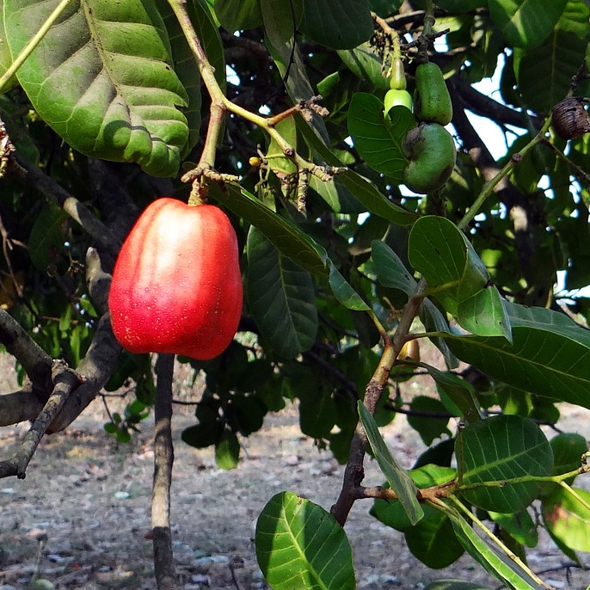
the large green leaf at (x=93, y=49) observed depth: 22 inches
the red cashew apple at (x=177, y=282) observed depth: 22 inches
the spot at pixel (x=152, y=309) observed depth: 22 inches
the stem of fruit at (x=175, y=6) observed depth: 21 inches
the spot at pixel (x=80, y=52) observed depth: 22 inches
the green cashew fruit at (x=427, y=156) observed depth: 26 inches
more distant: the spot at pixel (x=327, y=395) or the spot at pixel (x=115, y=44): the spot at pixel (x=327, y=395)
distance the green cashew fruit at (x=427, y=156) to the stem of fruit at (x=175, y=6): 7 inches
